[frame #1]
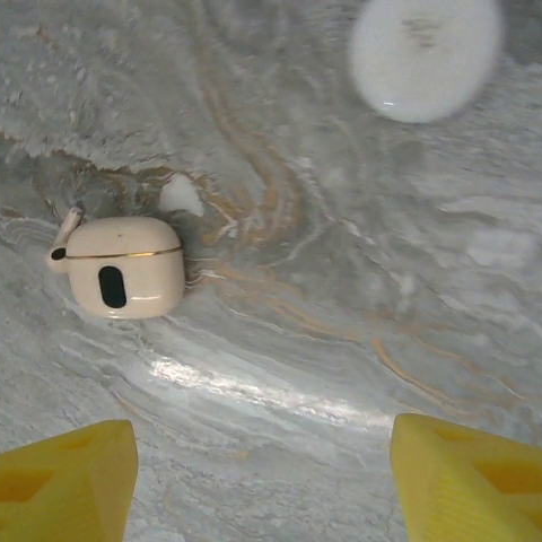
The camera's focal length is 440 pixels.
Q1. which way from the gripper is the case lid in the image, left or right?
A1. left

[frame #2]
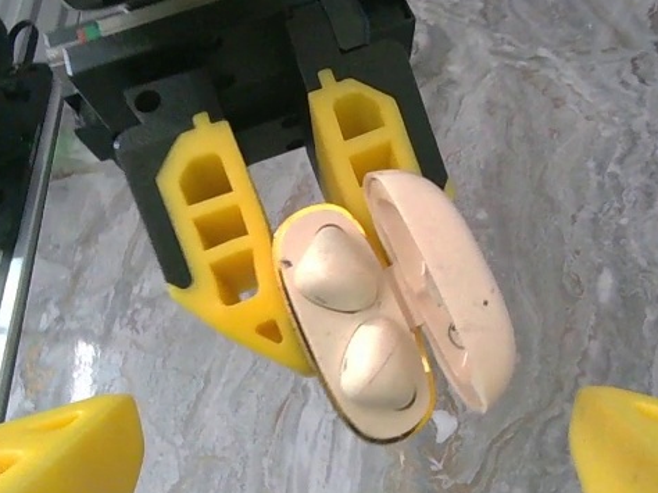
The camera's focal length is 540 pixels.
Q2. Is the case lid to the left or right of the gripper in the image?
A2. right

